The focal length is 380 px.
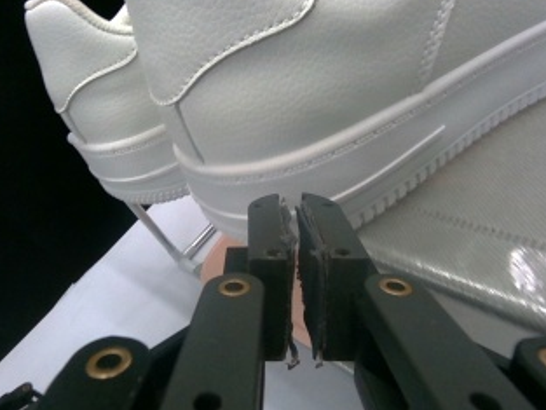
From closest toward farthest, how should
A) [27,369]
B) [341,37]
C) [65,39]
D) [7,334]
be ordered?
[341,37], [65,39], [27,369], [7,334]

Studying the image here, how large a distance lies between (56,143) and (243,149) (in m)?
1.209

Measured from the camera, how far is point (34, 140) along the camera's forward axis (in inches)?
42.40

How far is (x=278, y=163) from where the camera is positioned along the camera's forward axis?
0.352ft

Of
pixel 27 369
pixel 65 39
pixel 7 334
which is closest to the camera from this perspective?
pixel 65 39

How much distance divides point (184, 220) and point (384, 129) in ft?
1.335

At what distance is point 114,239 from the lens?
138.1cm

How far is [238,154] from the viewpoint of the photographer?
0.125m

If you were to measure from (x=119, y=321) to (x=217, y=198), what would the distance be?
1.125 feet

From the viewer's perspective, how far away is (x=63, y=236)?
122.7 cm

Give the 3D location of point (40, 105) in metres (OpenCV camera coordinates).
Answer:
(-0.671, -0.288, 1.061)

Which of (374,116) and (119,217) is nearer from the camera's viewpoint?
(374,116)

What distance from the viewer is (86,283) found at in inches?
19.08

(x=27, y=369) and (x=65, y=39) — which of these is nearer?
(x=65, y=39)

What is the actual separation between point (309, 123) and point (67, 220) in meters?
1.305

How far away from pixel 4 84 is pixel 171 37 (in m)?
1.144

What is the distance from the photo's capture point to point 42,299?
4.055 feet

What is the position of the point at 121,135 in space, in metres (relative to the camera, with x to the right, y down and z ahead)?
(-0.067, -0.031, 0.165)

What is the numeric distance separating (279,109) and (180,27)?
3.7 cm

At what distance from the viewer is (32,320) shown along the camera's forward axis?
122.9 cm

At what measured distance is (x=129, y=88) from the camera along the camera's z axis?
15.4 centimetres

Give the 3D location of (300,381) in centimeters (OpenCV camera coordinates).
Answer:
(2.2, 14.0, 30.2)

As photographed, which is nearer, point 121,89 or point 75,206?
point 121,89
